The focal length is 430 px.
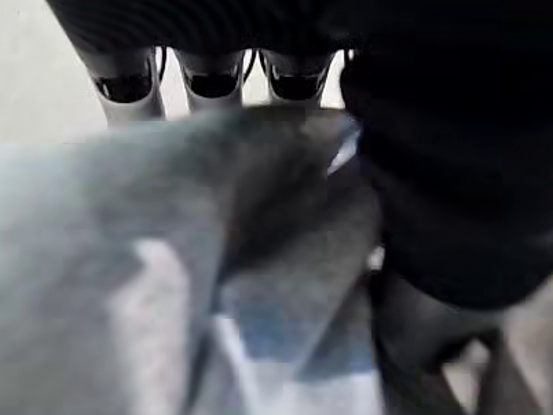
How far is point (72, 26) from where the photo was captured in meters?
0.083

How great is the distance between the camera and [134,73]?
0.100m

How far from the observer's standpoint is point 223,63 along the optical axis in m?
0.100

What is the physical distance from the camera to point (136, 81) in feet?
0.334

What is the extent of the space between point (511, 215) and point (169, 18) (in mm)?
67

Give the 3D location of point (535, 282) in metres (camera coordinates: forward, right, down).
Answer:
(0.085, 0.049, 0.014)

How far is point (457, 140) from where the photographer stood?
0.207 ft

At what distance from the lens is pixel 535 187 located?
6.4cm

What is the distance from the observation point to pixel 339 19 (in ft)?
0.204

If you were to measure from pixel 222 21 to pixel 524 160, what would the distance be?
0.179ft

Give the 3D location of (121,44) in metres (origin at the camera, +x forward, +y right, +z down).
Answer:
(0.088, -0.031, -0.033)

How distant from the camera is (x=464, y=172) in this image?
0.221 feet

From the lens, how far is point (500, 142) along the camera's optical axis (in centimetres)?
6.0

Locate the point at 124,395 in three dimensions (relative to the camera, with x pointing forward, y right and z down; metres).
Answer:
(0.089, -0.033, 0.041)
